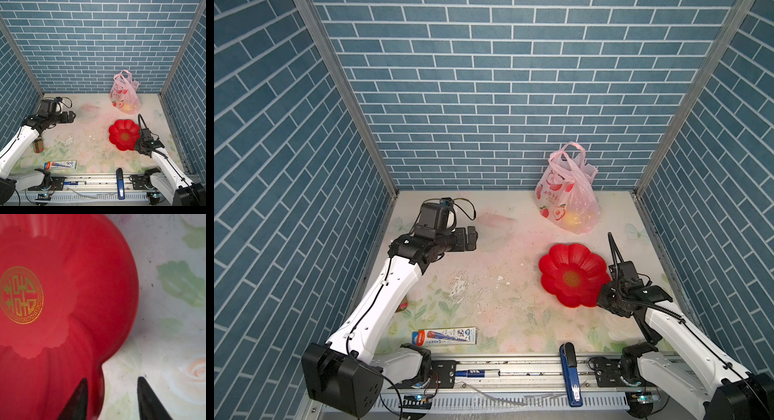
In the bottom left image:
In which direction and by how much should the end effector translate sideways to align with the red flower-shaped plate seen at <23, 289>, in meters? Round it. Left: 0.09 meters.
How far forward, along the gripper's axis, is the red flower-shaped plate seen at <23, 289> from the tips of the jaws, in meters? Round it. Roughly 0.07 meters.
